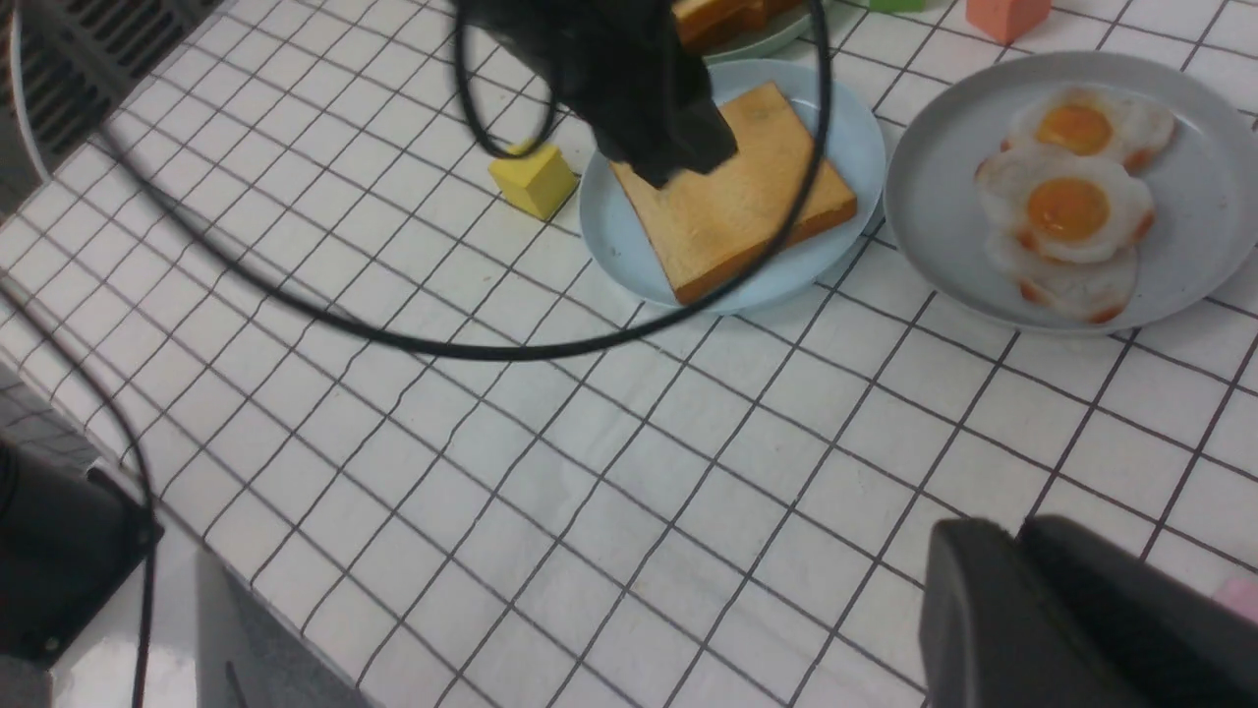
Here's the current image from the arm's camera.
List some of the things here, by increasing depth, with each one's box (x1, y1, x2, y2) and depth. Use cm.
1. fried egg: [985, 232, 1138, 324], 44.9 cm
2. fried egg: [975, 144, 1156, 264], 46.0 cm
3. gray plate: [884, 52, 1258, 333], 46.6 cm
4. fried egg: [1001, 87, 1176, 173], 48.5 cm
5. toast slice: [611, 82, 857, 305], 52.0 cm
6. light blue plate: [578, 59, 886, 314], 55.3 cm
7. yellow cube: [488, 144, 577, 220], 56.2 cm
8. green plate: [704, 0, 833, 64], 58.4 cm

